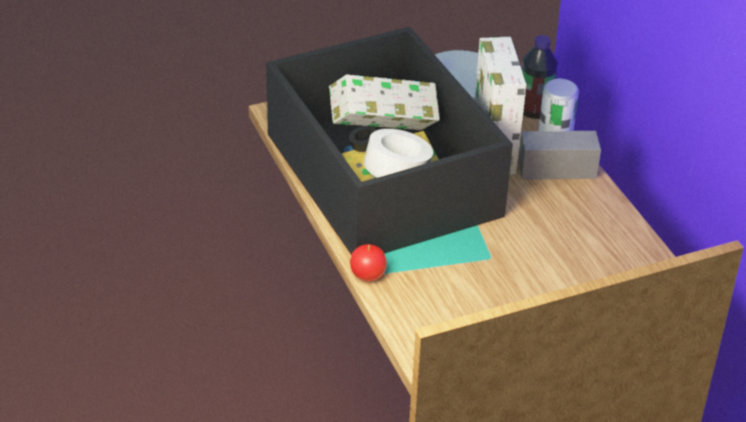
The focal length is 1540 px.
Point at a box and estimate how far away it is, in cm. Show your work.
Location: (383, 103)
Endpoints: (331, 98), (437, 106)
Size in pixels = sqrt((437 - 331)^2 + (106 - 98)^2) = 106 px
True size ≈ 20.2 cm
Depth = focal length * true size / size in pixels = 1540 * 20.2 / 106 = 293.5 cm
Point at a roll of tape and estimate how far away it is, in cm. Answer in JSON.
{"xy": [395, 151], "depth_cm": 279.9}
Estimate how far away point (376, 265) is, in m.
2.636
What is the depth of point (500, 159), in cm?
271.1
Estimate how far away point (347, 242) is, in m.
2.718
